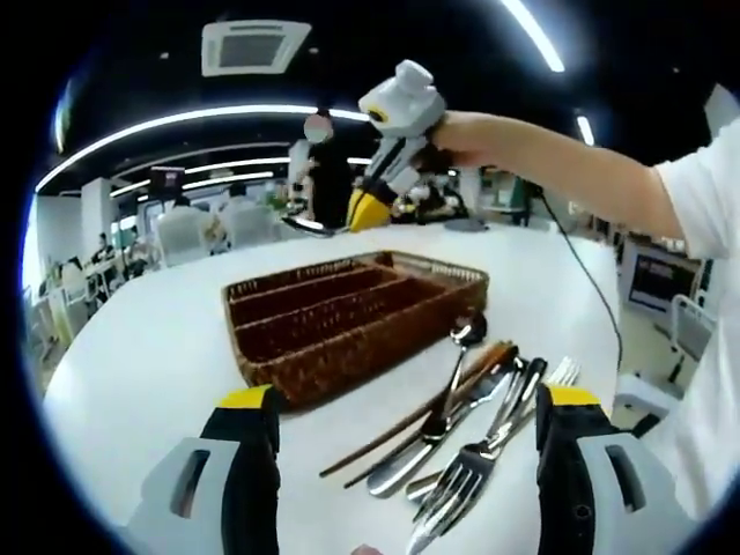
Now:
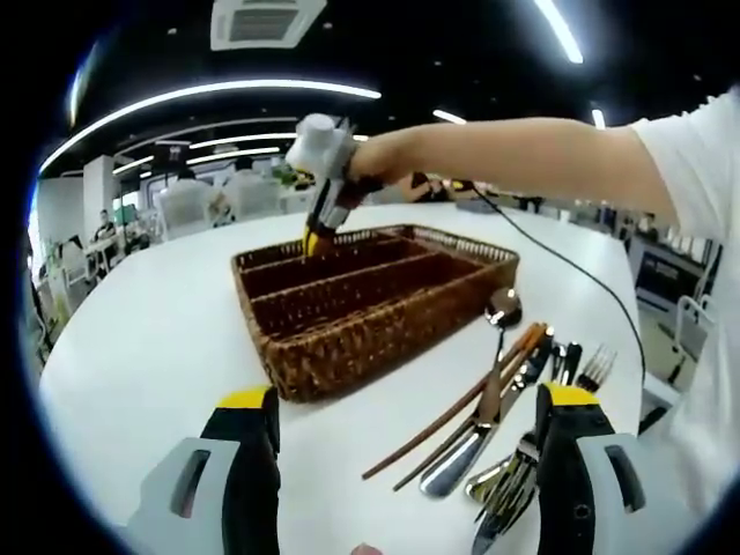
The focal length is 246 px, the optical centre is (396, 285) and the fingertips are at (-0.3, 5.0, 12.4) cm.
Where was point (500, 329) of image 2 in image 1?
[463, 348]
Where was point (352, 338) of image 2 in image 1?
[317, 359]
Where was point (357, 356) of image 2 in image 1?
[323, 375]
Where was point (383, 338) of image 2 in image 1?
[345, 359]
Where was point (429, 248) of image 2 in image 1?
[400, 274]
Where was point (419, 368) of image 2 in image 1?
[378, 385]
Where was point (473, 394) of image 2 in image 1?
[424, 410]
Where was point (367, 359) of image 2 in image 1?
[331, 377]
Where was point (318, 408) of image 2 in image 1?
[287, 419]
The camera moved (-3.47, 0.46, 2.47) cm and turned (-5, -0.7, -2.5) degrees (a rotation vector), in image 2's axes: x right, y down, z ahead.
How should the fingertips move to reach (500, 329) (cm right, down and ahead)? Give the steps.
Match in image 1: (463, 348)
Lens distortion: too large to triangulate
Depth ≈ 23.8 cm
Right of the camera ≈ 10.8 cm
Down from the camera ≈ 4.6 cm
From the fingertips = (right, down, depth) - fingertips = (10.8, 4.6, 23.8) - (-0.3, 5.0, 12.4) = (11.1, -0.4, 11.4) cm
Between the fingers? no
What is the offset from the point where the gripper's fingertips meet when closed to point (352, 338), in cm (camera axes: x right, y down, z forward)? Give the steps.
Match in image 1: (317, 359)
Lens distortion: too large to triangulate
Depth ≈ 15.8 cm
Right of the camera ≈ -3.0 cm
Down from the camera ≈ 3.5 cm
From the fingertips = (right, down, depth) - fingertips = (-3.0, 3.5, 15.8) - (-0.3, 5.0, 12.4) = (-2.7, -1.5, 3.4) cm
Between the fingers? no
